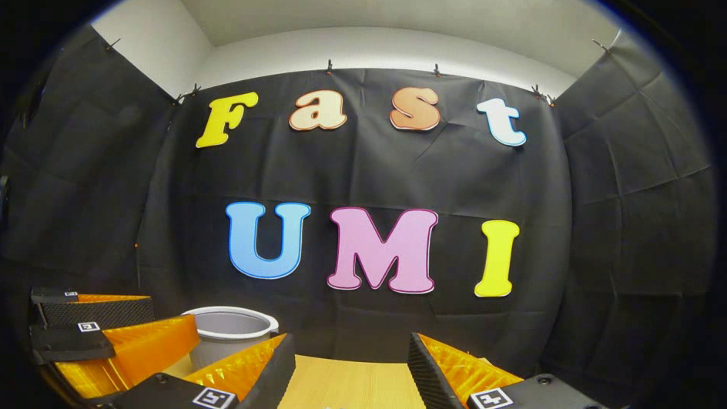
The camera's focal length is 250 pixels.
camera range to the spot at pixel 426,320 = 0.764 metres
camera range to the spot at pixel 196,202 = 0.884 metres
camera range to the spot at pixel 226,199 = 0.887 metres
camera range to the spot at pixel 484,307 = 0.771 metres
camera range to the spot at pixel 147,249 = 0.700 metres
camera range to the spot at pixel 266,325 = 0.488 metres
